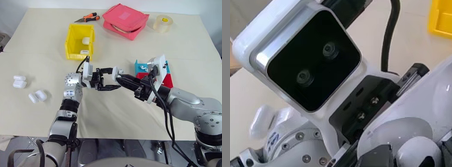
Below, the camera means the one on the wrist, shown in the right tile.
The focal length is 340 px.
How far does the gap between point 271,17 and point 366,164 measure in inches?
4.26

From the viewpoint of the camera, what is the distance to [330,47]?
0.559 feet

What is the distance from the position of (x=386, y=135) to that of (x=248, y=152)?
6.21 inches

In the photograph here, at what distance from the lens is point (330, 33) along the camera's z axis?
168mm

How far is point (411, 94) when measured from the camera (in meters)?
0.124

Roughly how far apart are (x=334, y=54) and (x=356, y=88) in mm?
22

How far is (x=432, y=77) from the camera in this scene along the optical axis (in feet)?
0.402

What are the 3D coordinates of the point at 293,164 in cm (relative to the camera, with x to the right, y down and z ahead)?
(-3.2, 5.6, 23.5)

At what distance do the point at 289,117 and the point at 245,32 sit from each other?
0.313ft

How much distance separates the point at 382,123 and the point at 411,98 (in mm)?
14

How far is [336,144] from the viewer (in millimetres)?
184

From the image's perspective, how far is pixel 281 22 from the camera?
0.166 m

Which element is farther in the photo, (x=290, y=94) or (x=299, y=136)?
(x=299, y=136)

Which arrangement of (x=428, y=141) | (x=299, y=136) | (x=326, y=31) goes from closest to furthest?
(x=428, y=141), (x=326, y=31), (x=299, y=136)

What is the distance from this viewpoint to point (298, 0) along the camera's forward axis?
0.168 metres

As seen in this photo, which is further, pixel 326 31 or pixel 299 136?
pixel 299 136

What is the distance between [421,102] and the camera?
12.2cm

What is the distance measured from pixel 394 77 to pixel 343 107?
1.40 inches

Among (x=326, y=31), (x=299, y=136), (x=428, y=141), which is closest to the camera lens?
(x=428, y=141)

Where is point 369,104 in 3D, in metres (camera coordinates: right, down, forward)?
(0.016, 0.011, 0.183)

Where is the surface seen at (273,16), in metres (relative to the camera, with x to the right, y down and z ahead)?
(-0.030, -0.030, 0.168)

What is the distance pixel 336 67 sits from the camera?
17.4cm
